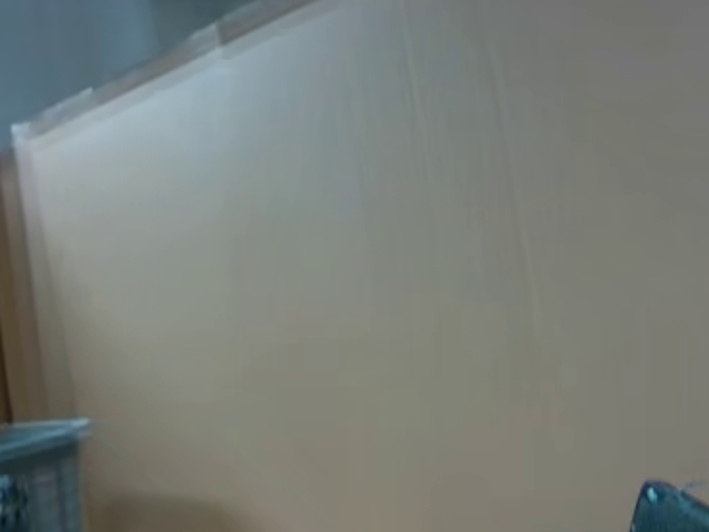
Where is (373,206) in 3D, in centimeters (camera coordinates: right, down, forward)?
(2.2, -7.0, 73.7)

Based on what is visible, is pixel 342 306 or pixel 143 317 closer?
pixel 342 306

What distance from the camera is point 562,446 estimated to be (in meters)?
0.639

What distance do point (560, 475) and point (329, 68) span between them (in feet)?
1.731

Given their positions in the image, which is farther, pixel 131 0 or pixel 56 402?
pixel 131 0

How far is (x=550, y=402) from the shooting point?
0.643m

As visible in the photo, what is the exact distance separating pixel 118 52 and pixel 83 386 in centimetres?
168.3

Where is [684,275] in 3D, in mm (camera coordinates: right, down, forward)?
(298, 9, 571)

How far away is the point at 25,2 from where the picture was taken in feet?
6.717

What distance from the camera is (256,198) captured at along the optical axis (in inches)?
32.63

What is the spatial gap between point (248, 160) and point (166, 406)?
0.407m

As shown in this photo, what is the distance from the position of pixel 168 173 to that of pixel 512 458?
612 millimetres

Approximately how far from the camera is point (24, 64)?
199.7cm

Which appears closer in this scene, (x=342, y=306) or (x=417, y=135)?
(x=417, y=135)

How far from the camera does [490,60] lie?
0.653m

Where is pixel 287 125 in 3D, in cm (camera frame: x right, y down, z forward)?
(-8.6, -17.8, 79.6)

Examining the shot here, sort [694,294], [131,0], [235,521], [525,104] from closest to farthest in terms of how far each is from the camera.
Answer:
[694,294]
[525,104]
[235,521]
[131,0]

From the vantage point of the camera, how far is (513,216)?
2.136 feet

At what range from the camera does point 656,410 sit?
23.23 inches

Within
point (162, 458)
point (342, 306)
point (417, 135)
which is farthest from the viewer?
point (162, 458)

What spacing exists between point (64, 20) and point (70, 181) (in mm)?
1434

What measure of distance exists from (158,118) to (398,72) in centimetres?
39.8

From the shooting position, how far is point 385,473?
753 mm
